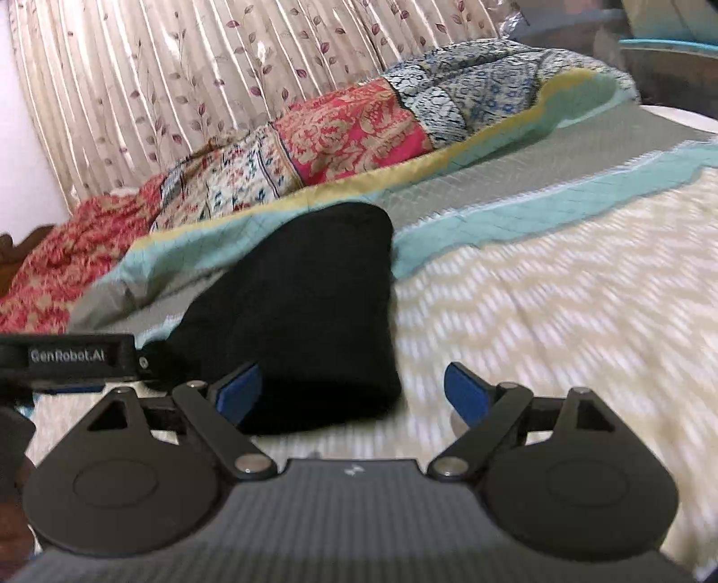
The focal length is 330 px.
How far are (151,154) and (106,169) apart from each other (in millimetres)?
267

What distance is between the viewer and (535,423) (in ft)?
0.26

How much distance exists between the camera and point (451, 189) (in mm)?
427

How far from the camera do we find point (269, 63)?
1.01 metres

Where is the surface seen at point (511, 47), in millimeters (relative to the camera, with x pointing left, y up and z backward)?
(-405, 621, -622)

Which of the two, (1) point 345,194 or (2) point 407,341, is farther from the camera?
(1) point 345,194

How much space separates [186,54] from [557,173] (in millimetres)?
1326

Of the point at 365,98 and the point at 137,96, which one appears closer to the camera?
the point at 365,98

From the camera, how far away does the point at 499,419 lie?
71mm

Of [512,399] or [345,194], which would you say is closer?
[512,399]

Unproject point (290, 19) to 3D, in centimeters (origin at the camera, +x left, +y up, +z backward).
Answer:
(23.7, 99.4, -91.9)

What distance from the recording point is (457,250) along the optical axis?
11.59 inches

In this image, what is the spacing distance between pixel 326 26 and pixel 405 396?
4.228 feet

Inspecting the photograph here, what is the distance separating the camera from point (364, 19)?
94.3 centimetres

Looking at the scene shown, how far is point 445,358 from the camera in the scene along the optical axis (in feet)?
0.67

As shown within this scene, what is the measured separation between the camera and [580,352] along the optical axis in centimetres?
15.5

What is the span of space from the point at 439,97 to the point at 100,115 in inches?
55.24
